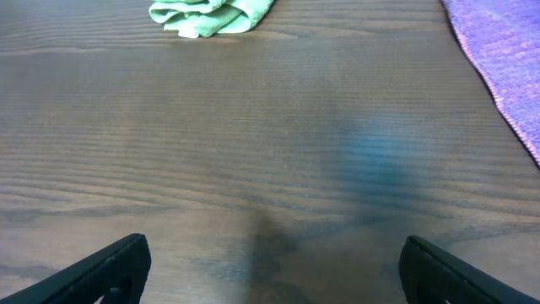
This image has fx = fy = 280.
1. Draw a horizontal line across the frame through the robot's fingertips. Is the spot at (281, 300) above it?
no
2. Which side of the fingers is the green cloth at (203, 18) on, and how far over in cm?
left 7.1 centimetres
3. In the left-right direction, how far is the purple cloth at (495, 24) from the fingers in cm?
right 20.3 centimetres
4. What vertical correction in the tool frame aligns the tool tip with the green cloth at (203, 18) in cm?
up 7.3 centimetres
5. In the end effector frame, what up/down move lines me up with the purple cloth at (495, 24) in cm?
up 6.8 centimetres
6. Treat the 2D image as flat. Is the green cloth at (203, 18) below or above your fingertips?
above
